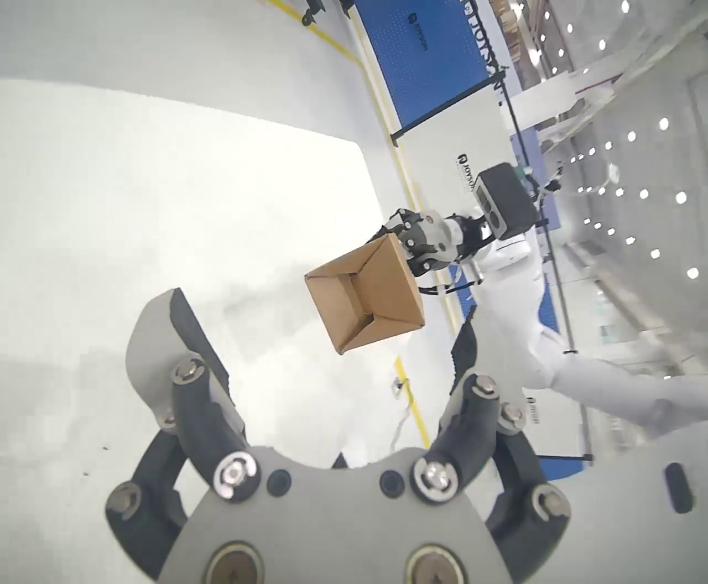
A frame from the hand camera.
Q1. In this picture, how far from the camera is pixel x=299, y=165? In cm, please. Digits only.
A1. 52.3

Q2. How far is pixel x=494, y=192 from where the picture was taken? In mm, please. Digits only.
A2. 242

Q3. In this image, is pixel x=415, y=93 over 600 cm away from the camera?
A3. no

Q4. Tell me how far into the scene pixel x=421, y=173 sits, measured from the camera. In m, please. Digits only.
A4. 2.990

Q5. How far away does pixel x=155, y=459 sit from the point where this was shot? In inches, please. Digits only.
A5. 3.0

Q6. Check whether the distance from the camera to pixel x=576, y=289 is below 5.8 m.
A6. yes

